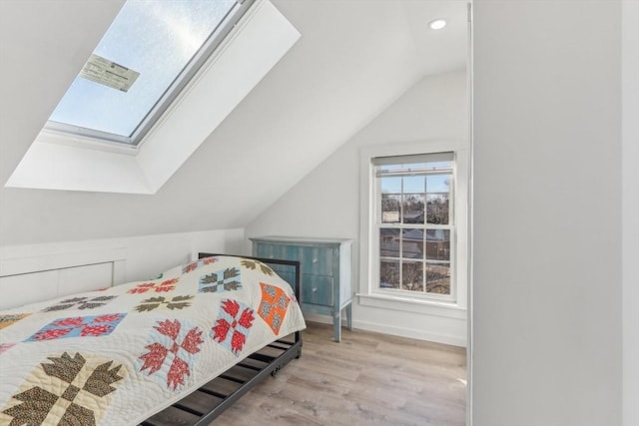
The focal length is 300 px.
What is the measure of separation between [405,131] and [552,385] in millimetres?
2791

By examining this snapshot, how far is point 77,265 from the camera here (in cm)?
201

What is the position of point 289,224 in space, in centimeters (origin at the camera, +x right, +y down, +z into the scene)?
(-34, 13, 339)

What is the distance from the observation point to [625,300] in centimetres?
27

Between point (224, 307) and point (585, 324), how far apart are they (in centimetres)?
174

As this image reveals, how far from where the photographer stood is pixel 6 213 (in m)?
1.52

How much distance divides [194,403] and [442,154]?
8.75 ft

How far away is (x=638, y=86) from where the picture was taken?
0.25 metres

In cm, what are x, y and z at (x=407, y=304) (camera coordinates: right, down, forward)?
(82, 85, 282)

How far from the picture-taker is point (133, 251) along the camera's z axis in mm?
2361

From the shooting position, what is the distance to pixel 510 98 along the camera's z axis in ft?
1.12

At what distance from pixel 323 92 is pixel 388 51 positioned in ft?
1.75

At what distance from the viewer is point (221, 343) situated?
1.63 m

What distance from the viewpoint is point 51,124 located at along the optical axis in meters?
1.59

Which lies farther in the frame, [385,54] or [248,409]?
[385,54]

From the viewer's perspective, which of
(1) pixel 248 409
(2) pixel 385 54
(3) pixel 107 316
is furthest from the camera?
(2) pixel 385 54

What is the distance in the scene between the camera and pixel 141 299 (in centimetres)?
178

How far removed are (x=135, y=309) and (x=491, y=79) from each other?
6.05 ft

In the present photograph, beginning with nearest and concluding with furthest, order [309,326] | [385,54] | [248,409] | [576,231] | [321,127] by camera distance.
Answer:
[576,231], [248,409], [385,54], [321,127], [309,326]

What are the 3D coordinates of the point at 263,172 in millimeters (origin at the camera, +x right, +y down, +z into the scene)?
(-504, -366, 2711)

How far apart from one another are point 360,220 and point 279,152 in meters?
1.07

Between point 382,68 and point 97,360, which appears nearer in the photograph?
point 97,360
